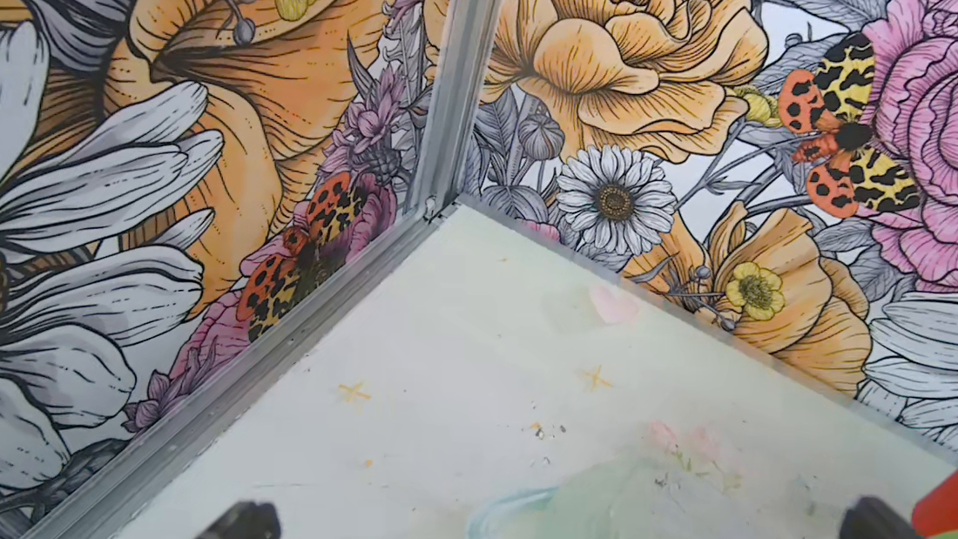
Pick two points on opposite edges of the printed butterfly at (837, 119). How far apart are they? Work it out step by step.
Real span ≈ 13.9 cm
Edge pixels: (819, 63), (869, 215)
Span in pixels = √((869 − 819)² + (215 − 63)²) = 160 px
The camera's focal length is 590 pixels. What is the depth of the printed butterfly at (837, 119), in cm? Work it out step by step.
Depth = focal length × real span / span in pixels = 590 × 13.9 / 160 = 51.3 cm
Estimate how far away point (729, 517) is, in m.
0.44
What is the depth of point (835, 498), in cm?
48.2
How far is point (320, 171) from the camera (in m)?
0.47
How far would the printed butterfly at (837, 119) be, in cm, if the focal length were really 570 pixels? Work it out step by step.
Depth = focal length × real span / span in pixels = 570 × 13.9 / 160 = 49.5 cm
